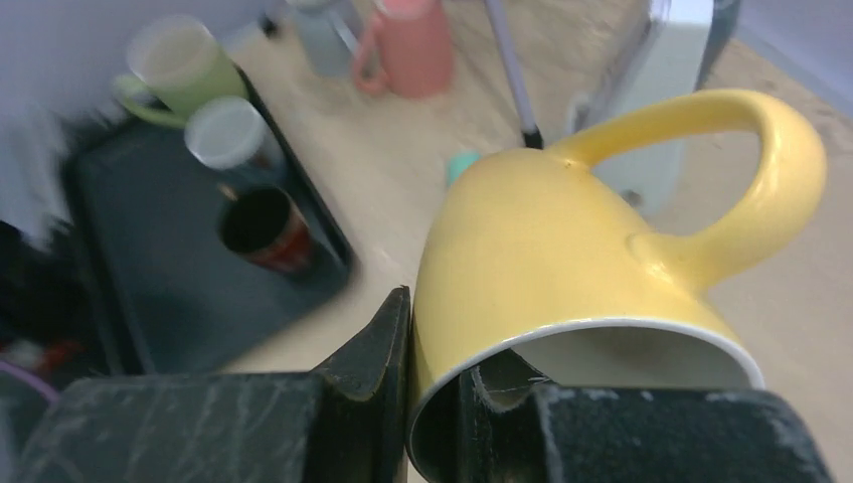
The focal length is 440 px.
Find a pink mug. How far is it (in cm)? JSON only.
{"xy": [406, 32], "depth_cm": 40.9}
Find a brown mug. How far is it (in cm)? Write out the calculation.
Location: (265, 233)
Edge pixels: (224, 212), (311, 241)
Span in the image = sqrt((311 - 224)**2 + (241 - 212)**2) = 92 px
Real span ~ 7.7 cm
Distance from the camera = focal length * real span / span in the image = 440 * 7.7 / 92 = 36.8 cm
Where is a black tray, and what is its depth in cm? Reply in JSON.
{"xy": [190, 304], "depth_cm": 43.4}
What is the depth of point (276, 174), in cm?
43.6
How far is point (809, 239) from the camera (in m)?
0.388
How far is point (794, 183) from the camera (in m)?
0.075
